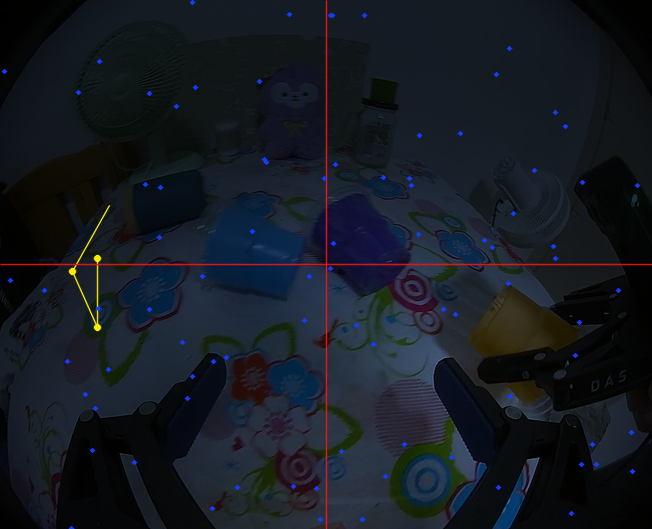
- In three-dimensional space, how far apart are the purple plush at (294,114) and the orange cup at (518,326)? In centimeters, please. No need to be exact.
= 48
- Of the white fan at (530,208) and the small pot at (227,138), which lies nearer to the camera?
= small pot
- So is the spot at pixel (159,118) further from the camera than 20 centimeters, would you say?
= Yes
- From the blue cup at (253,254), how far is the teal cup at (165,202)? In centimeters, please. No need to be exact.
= 18
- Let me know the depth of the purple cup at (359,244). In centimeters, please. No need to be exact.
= 20
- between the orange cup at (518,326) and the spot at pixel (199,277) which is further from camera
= spot at pixel (199,277)
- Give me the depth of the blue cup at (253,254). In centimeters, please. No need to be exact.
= 18
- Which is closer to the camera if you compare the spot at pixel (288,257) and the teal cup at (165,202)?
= spot at pixel (288,257)
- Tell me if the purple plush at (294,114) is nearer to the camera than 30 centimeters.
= No
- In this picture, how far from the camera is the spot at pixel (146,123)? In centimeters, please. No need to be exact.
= 26
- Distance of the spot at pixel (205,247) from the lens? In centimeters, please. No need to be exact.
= 17
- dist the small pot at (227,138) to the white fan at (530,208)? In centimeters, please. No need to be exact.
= 82
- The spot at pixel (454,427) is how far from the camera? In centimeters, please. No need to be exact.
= 15
